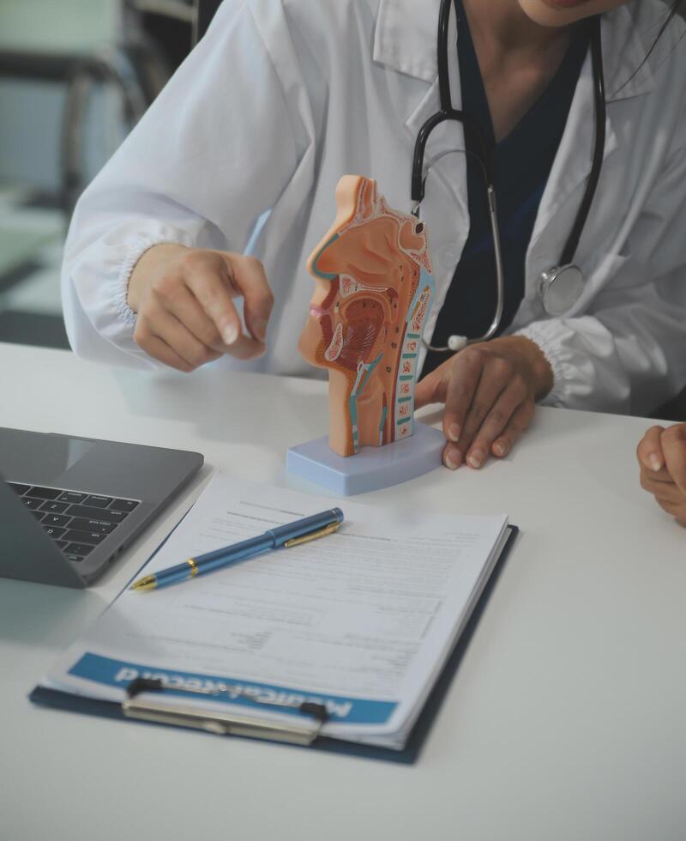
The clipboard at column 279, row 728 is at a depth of 29.4 inches.
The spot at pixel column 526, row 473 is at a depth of 42.0 inches.
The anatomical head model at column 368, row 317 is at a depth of 39.8 inches.
